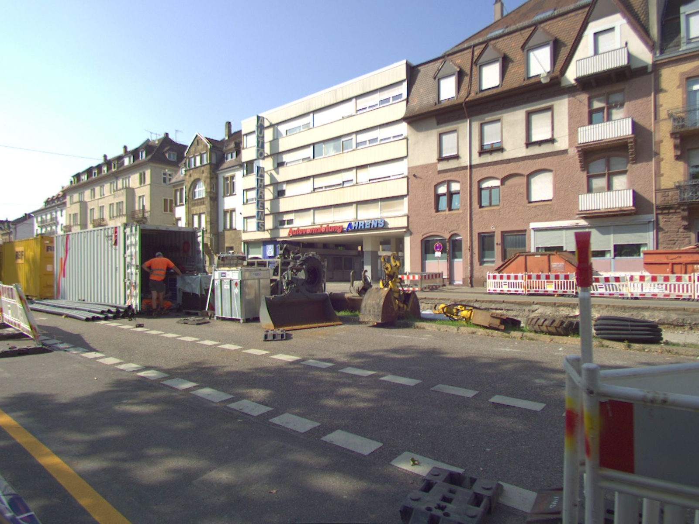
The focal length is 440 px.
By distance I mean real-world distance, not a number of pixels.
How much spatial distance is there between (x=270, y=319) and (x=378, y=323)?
2.35m

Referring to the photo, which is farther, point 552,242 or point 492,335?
point 552,242

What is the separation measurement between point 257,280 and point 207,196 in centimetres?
3878

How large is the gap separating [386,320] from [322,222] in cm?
2874

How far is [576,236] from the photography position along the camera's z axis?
2488 cm

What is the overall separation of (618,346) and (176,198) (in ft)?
176

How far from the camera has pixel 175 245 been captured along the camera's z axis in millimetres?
15139

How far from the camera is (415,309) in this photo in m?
10.0

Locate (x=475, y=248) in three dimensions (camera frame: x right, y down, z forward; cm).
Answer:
(820, -88, 2864)

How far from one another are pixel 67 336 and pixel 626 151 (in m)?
26.1

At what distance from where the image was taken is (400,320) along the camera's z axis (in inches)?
371

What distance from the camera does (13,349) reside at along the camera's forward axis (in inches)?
284

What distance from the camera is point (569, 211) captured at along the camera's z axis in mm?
25139

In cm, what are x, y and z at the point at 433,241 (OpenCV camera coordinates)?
(573, -134, 3007)

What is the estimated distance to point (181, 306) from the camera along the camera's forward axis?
13.2 meters

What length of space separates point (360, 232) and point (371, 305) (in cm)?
2378

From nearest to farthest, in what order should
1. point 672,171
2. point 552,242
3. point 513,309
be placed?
point 513,309 < point 672,171 < point 552,242

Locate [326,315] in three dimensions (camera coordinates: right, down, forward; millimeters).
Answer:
(-551, 1256, 10402)

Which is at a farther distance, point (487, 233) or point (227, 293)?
point (487, 233)

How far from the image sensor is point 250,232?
43.5 meters

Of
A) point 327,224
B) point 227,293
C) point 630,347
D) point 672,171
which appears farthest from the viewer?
point 327,224

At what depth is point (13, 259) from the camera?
65.6ft

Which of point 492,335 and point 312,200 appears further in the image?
point 312,200
